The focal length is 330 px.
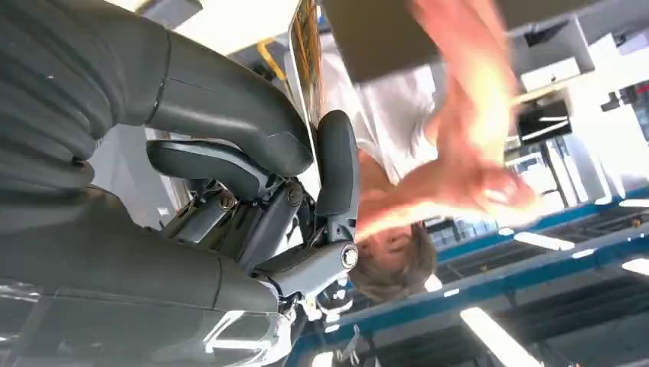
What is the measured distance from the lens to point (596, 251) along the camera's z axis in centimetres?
341.2

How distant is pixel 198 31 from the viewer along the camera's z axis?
48.7 centimetres

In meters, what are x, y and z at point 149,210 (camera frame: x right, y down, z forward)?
(-0.693, 0.098, 1.302)

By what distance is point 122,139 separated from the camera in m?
1.268

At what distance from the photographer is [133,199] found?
1283 mm

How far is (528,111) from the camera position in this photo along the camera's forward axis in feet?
9.289

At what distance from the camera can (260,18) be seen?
1.648 feet

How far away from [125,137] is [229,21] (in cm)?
101.1

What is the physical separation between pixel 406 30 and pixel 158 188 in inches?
52.17

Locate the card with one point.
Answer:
(306,69)

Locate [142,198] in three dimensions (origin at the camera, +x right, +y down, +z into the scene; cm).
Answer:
(-71.6, 4.9, 129.4)

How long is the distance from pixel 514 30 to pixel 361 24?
108 mm

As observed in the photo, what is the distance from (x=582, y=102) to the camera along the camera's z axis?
268.5cm

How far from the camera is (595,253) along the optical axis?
11.195 ft
